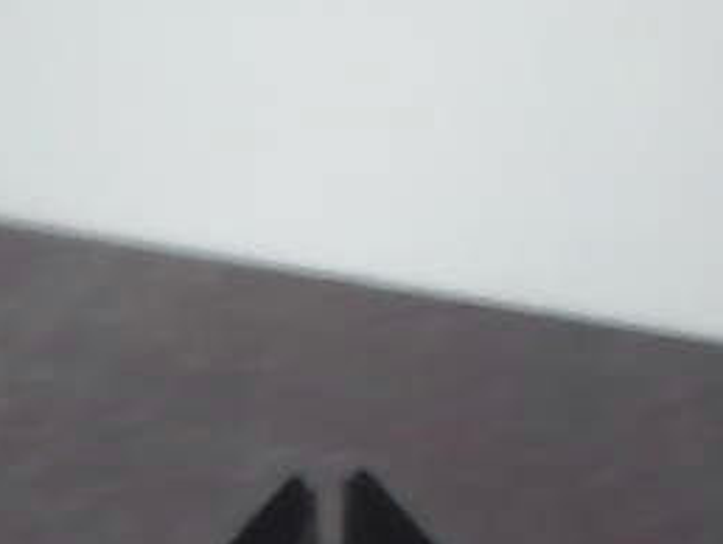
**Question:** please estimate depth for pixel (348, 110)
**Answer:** Approx. 72 cm

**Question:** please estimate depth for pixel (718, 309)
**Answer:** Approx. 75 cm

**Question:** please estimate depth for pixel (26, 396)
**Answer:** Approx. 61 cm

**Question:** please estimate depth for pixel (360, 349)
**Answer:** Approx. 70 cm

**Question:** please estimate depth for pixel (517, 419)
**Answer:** Approx. 66 cm

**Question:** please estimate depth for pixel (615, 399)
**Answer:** Approx. 69 cm

